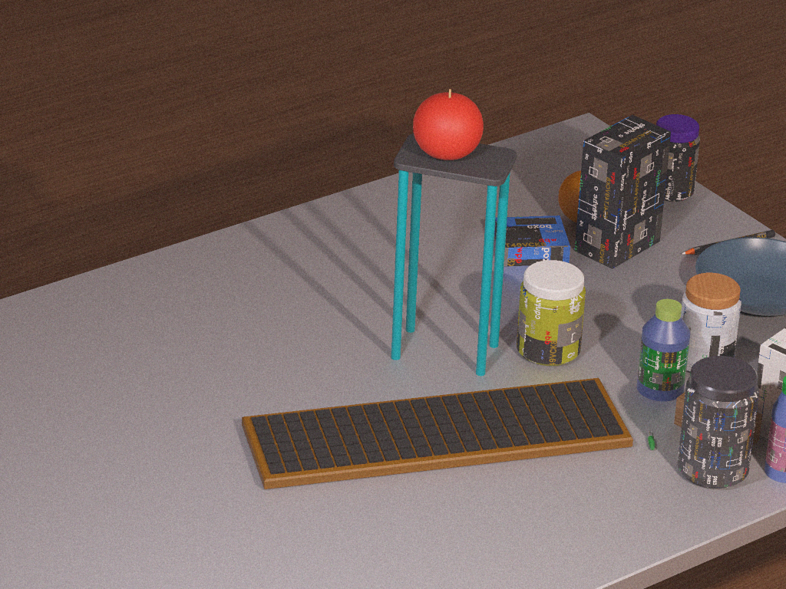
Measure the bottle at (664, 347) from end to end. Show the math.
Real size ≈ 12.4 cm
Edge pixels: (659, 400), (669, 299)
Size in the image = √((669 − 659)² + (400 − 299)²) = 101 px
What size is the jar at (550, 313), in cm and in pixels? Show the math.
Real size ≈ 12.7 cm
Edge pixels: (547, 365), (555, 260)
Size in the image = √((555 − 547)² + (365 − 260)²) = 105 px
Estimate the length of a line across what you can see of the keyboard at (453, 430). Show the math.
Real size ≈ 43.5 cm
Edge pixels: (252, 453), (617, 412)
Size in the image = √((617 − 252)² + (453 − 412)²) = 367 px
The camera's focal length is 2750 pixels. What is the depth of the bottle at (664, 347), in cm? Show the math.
Distance from the camera = focal length × real size ÷ size in the image = 2750 × 12.4 ÷ 101 = 337.6 cm
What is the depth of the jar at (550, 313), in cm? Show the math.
Distance from the camera = focal length × real size ÷ size in the image = 2750 × 12.7 ÷ 105 = 332.6 cm
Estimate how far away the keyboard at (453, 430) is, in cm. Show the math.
Distance from the camera = focal length × real size ÷ size in the image = 2750 × 43.5 ÷ 367 = 326.0 cm
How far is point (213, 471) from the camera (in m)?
3.110
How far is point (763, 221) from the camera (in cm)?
491.0
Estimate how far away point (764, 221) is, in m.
4.910
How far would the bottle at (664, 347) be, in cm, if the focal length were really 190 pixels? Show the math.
Distance from the camera = focal length × real size ÷ size in the image = 190 × 12.4 ÷ 101 = 23.3 cm
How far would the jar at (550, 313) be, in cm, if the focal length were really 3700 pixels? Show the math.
Distance from the camera = focal length × real size ÷ size in the image = 3700 × 12.7 ÷ 105 = 447.5 cm
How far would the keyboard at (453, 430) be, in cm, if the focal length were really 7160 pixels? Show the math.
Distance from the camera = focal length × real size ÷ size in the image = 7160 × 43.5 ÷ 367 = 848.7 cm
